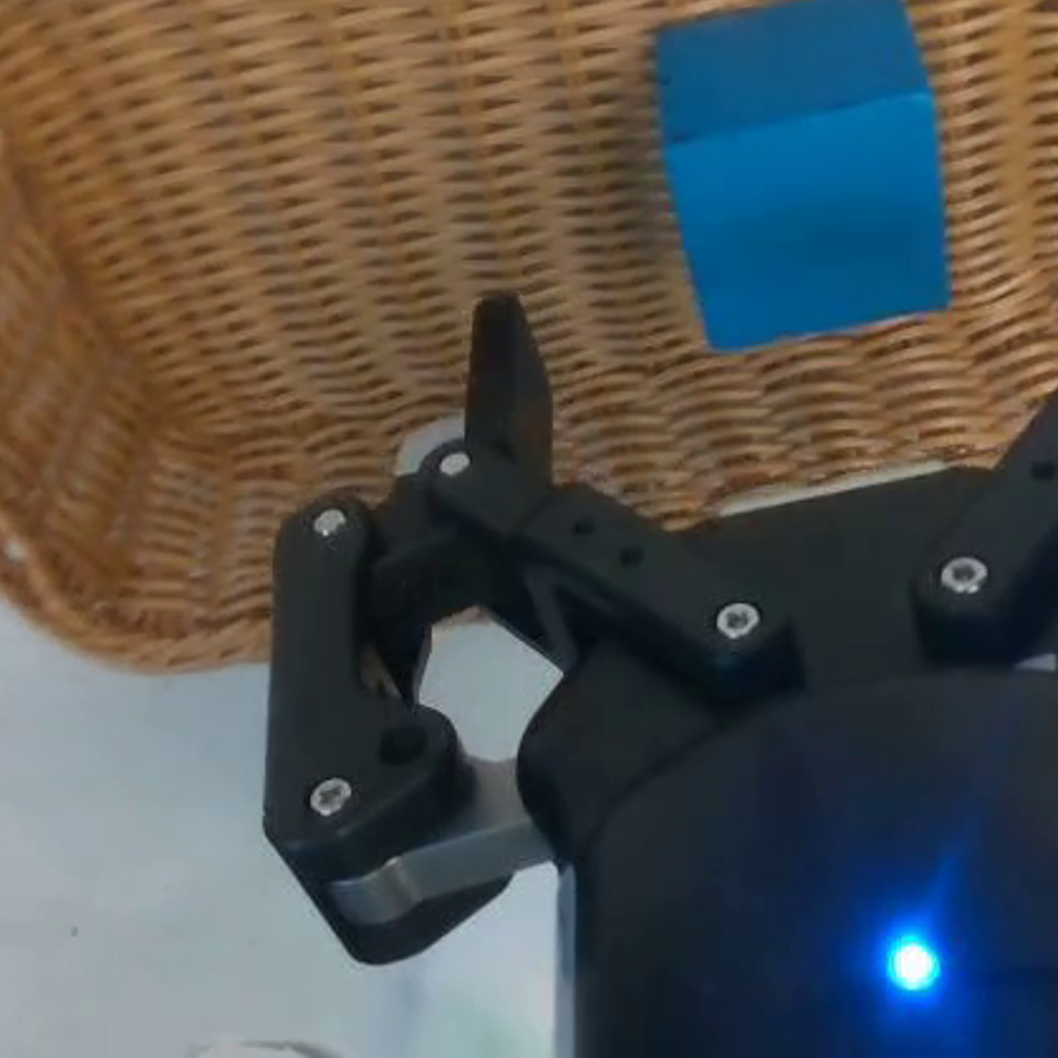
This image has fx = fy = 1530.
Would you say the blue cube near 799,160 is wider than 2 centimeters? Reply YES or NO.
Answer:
YES
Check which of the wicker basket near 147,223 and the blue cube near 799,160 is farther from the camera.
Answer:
wicker basket
